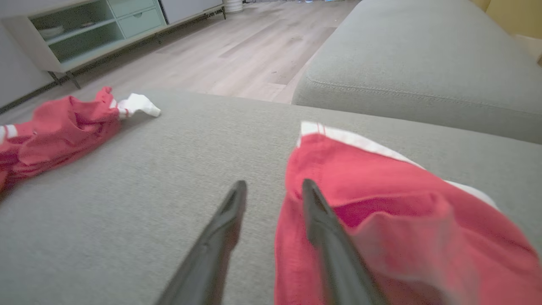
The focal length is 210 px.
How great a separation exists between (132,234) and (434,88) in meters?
0.548

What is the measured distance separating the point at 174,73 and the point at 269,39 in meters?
0.908

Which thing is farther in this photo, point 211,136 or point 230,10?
point 230,10

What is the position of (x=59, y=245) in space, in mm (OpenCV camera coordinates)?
(-216, 77, 202)

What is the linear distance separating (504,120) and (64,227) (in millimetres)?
690

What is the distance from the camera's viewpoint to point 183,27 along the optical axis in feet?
8.402

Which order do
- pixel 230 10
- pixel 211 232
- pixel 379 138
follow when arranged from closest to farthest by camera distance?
1. pixel 211 232
2. pixel 379 138
3. pixel 230 10

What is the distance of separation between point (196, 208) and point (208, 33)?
2.575 metres

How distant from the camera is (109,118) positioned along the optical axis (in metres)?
0.305

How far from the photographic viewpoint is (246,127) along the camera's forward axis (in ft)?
0.999

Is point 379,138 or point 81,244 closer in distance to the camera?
point 81,244

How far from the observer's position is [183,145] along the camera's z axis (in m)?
0.283

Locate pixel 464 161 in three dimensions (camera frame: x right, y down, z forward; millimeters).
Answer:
(211, -8, 221)

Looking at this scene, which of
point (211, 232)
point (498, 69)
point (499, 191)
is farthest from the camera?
point (498, 69)

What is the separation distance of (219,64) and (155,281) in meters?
1.671

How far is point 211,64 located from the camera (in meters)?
1.572

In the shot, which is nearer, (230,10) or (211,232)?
(211,232)

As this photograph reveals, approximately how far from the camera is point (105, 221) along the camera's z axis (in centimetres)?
21.2

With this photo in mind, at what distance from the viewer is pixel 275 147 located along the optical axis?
0.261 metres

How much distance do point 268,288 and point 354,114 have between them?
0.273m

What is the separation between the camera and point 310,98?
50.3cm

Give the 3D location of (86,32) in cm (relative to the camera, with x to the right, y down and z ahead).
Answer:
(-147.7, -109.2, 158.2)

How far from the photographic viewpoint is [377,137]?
264 mm
